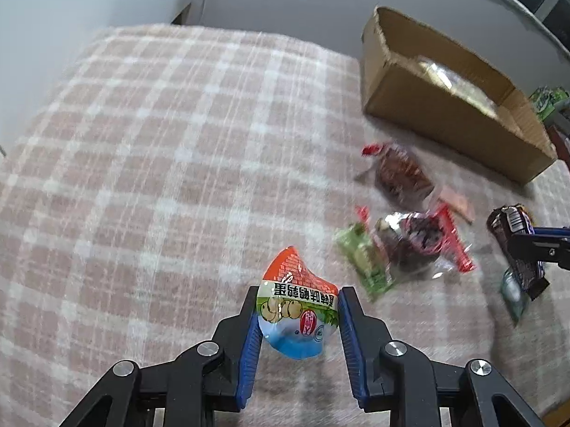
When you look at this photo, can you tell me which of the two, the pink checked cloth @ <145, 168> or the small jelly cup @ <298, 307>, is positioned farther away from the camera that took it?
the pink checked cloth
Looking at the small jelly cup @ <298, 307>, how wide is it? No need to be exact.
3 cm
